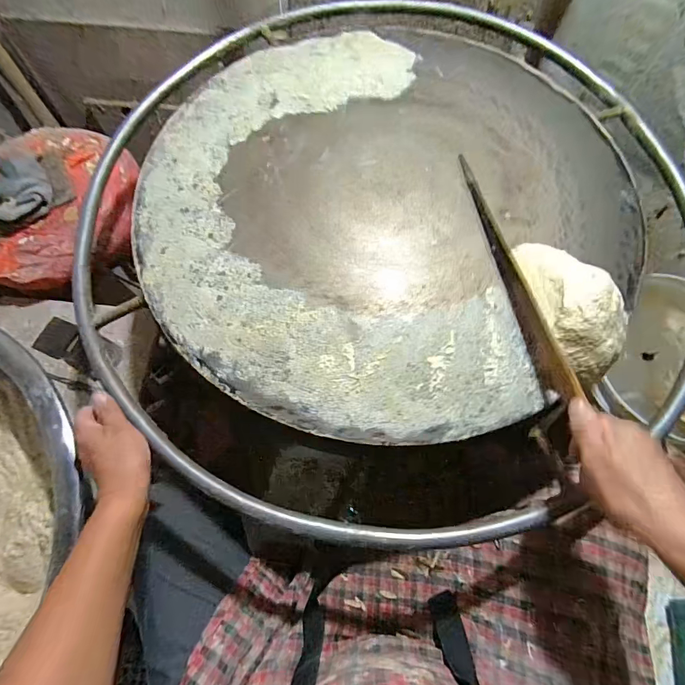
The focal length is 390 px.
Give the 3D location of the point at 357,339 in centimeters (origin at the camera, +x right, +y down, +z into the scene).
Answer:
(1.7, -0.3, 42.8)

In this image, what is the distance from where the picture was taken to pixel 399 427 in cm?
39.5

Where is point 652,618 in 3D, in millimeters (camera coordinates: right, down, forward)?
(400, 356, 501)

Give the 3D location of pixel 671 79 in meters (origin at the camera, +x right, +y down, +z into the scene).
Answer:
(0.555, -0.444, 0.656)

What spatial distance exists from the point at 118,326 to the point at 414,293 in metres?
0.52

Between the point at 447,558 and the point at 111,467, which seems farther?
the point at 447,558

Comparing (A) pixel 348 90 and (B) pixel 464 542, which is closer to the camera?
(B) pixel 464 542

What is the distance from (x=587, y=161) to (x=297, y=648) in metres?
0.71

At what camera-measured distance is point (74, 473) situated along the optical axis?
1.376ft

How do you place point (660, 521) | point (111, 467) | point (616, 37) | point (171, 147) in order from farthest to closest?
point (616, 37)
point (171, 147)
point (111, 467)
point (660, 521)

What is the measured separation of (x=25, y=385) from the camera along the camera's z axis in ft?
1.46

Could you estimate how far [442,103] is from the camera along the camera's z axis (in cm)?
55.7

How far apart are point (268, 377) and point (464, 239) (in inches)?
11.23

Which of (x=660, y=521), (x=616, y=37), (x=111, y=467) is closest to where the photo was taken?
(x=660, y=521)

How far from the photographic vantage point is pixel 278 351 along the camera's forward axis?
1.396ft

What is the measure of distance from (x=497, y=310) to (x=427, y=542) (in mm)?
259

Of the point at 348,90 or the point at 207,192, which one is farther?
the point at 348,90

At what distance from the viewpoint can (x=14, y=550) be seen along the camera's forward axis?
1.560ft

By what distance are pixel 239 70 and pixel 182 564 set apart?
2.347 ft

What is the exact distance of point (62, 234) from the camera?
65.4 centimetres

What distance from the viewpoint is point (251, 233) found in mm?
477

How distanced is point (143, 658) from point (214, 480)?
25.5 centimetres

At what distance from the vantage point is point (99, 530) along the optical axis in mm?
338
